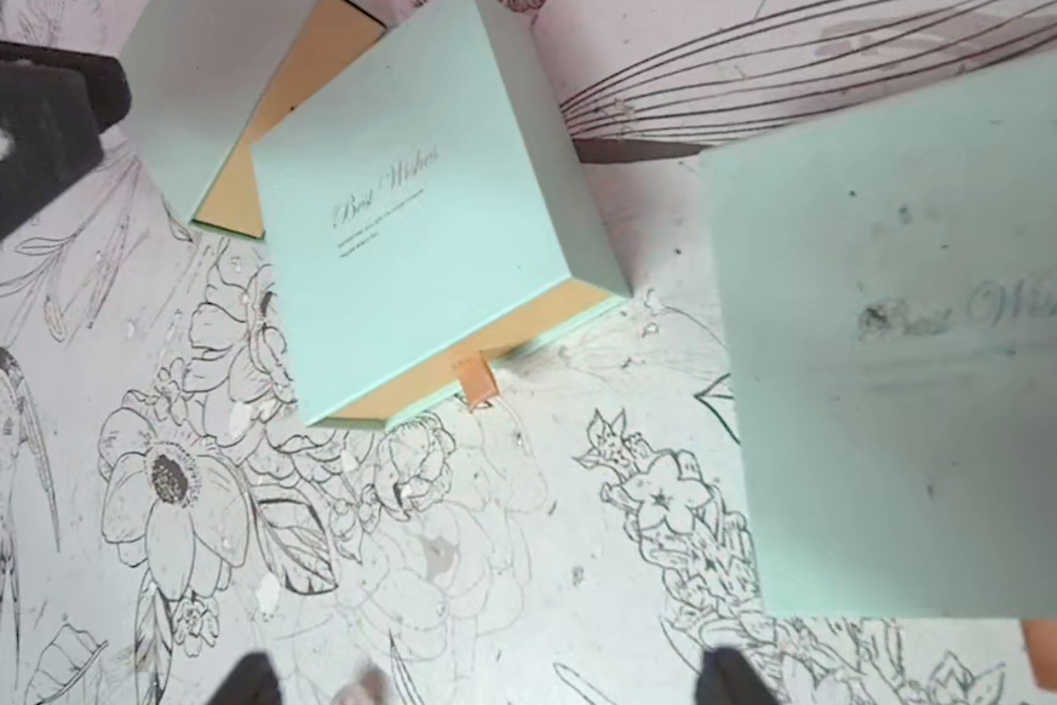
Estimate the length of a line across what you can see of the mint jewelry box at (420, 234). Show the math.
Actual size: about 10.1 cm
Edges: (354, 62), (483, 398)
Size in pixels = sqrt((483 - 354)^2 + (398 - 62)^2) = 360 px
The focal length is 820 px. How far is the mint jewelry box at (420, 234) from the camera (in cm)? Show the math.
Distance = focal length * actual size / size in pixels = 820 * 10.1 / 360 = 23.0 cm
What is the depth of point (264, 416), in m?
0.29
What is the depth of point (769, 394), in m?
0.17
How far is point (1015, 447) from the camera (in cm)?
14.1
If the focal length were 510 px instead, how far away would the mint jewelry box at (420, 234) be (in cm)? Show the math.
Distance = focal length * actual size / size in pixels = 510 * 10.1 / 360 = 14.3 cm
